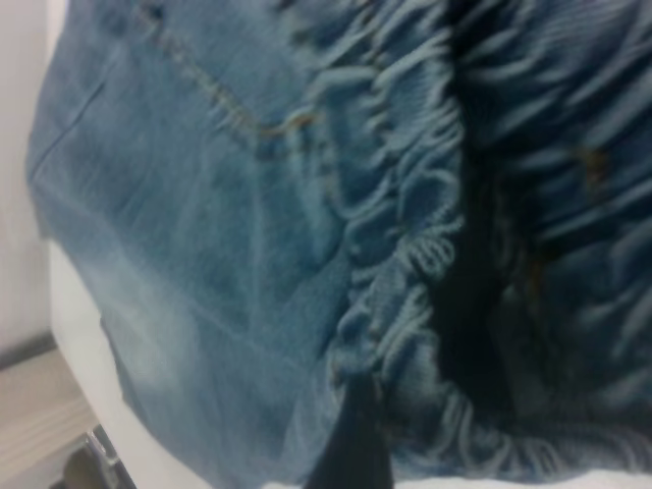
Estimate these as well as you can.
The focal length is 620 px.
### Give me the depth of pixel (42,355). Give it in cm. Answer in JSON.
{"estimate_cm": 100.9}

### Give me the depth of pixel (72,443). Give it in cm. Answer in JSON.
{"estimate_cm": 102.3}

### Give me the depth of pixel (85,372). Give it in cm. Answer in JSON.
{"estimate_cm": 86.4}

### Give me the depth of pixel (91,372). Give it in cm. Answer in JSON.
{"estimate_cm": 82.0}

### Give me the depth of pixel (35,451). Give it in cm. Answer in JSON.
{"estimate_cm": 97.0}

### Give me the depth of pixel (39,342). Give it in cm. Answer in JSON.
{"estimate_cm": 97.6}

